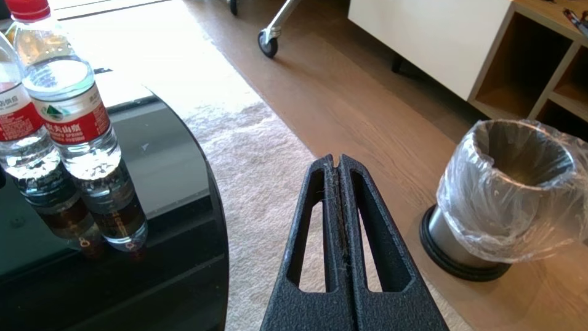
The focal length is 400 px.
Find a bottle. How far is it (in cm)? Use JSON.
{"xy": [56, 72], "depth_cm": 35.5}
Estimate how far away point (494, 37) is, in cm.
104.3
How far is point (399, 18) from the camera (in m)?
1.310
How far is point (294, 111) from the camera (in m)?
1.303
